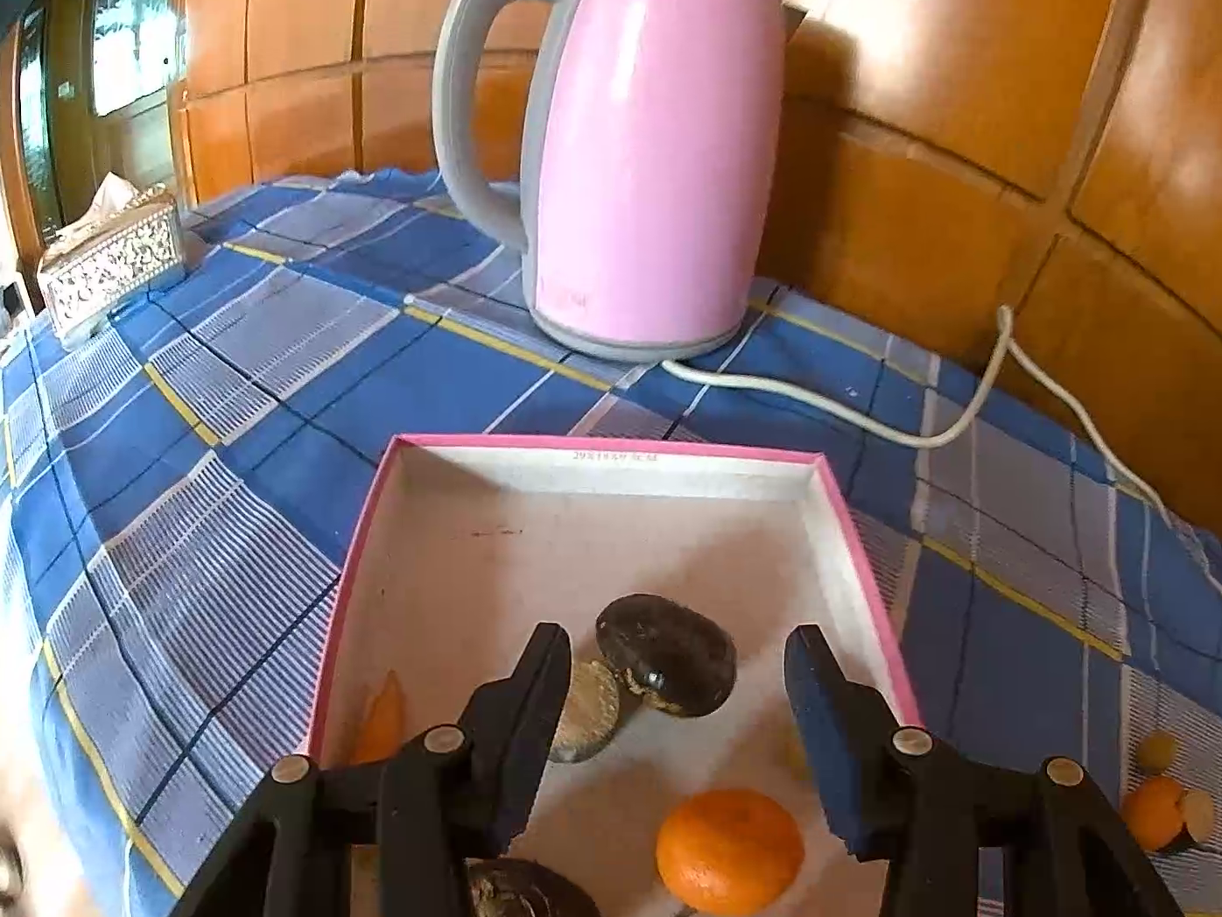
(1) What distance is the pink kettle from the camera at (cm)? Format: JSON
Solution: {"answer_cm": 24.6}
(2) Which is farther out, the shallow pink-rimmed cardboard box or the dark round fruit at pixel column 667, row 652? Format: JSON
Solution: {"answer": "shallow pink-rimmed cardboard box"}
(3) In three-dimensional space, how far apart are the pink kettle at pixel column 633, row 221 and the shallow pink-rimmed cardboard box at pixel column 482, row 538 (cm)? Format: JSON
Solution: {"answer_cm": 16.9}
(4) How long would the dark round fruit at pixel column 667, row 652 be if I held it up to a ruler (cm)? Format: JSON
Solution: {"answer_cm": 4.7}
